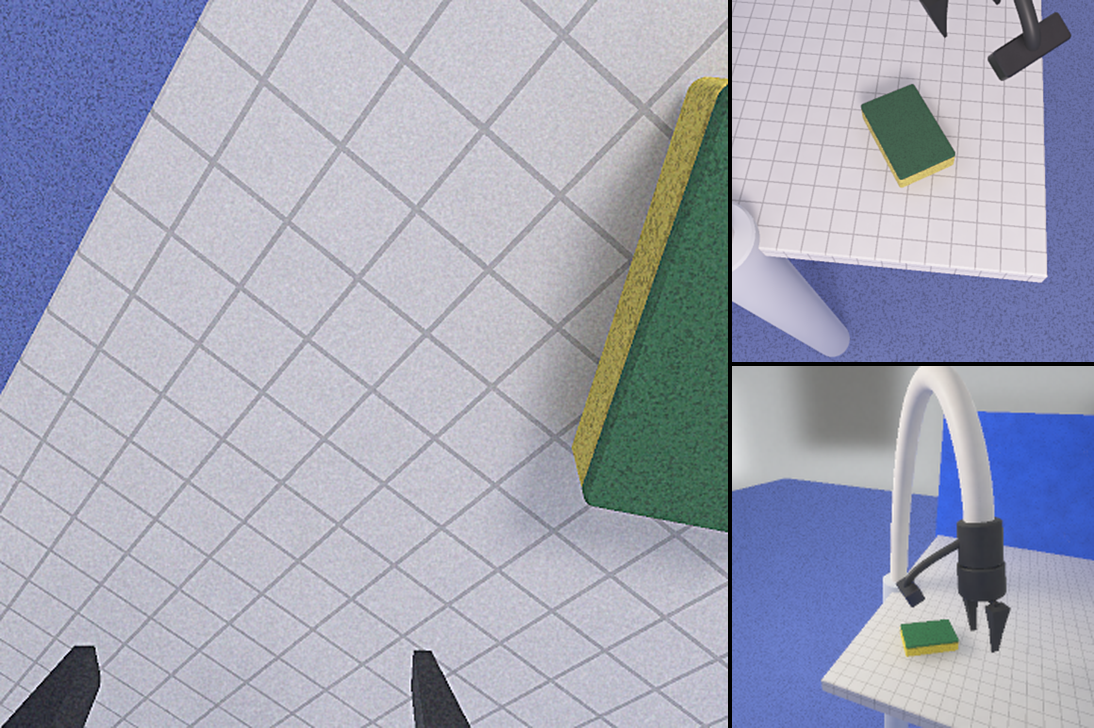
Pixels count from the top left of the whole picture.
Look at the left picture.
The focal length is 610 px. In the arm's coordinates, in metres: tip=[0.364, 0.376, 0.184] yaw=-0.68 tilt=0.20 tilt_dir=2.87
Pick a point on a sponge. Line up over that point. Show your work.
Sponge: at (719, 328)
Spot straight below the gripper: (337, 432)
Gap right in the picture ≈ 0.098 m
Gap up in the picture ≈ 0.060 m
Picture right, in the arm's axes = (cos(yaw), sin(yaw)) = (cos(-0.68), sin(-0.68)) = (0.778, -0.629)
Picture up, in the arm's axes = (-sin(yaw), cos(yaw)) = (0.629, 0.778)
Move = gap right · picture right + gap up · picture up = 0.098 · (0.778, -0.629) + 0.060 · (0.629, 0.778) = (0.114, -0.015) m
Goal = tip + move = (0.364, 0.376) + (0.114, -0.015) = (0.478, 0.361) m
Length of the move = √(0.114² + (-0.015)²) = 0.115 m
Lined up already (within 0.02 m)? 0.115 ≥ 0.02, so no
